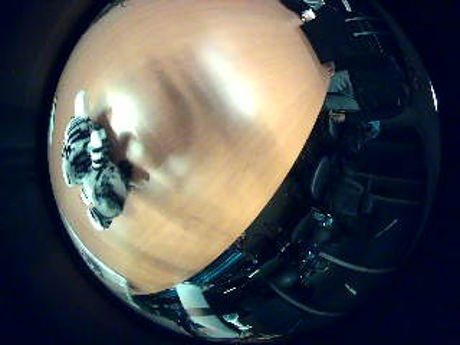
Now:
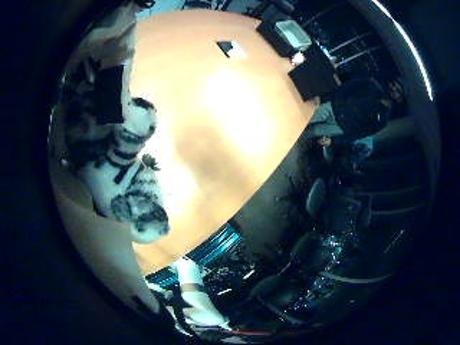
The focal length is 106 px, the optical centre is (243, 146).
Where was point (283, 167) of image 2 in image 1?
hidden
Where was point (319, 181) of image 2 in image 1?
[325, 160]
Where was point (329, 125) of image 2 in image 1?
[346, 98]
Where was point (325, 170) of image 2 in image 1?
[327, 146]
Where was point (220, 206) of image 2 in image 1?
[210, 239]
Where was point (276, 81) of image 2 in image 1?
[288, 29]
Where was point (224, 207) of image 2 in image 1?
[217, 239]
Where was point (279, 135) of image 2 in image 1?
[300, 106]
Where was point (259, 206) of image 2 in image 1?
hidden
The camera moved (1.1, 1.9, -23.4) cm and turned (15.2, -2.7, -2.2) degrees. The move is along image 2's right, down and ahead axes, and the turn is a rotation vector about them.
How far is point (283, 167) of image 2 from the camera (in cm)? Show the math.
In image 1: hidden, so can't triangulate
Depth ≈ 164.1 cm
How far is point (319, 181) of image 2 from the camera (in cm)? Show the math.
In image 1: (325, 160)
Lens distortion: too large to triangulate
Depth ≈ 119.9 cm
